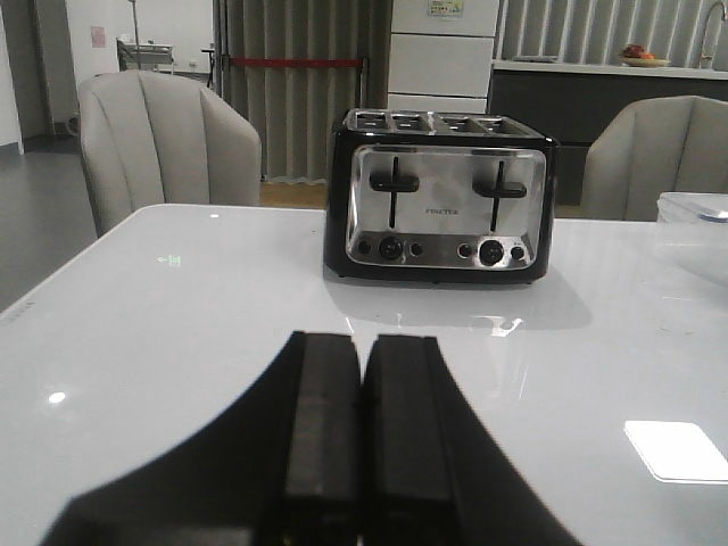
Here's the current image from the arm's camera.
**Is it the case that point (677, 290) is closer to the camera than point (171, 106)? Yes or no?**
Yes.

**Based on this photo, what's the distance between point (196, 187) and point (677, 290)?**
1276 millimetres.

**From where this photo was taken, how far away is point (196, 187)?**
1597 millimetres.

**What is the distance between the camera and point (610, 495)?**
356 millimetres.

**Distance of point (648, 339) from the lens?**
559 millimetres.

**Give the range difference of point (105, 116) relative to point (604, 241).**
527 millimetres.

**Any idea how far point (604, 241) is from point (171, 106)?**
1176 millimetres.

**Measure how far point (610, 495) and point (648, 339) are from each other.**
248 millimetres.

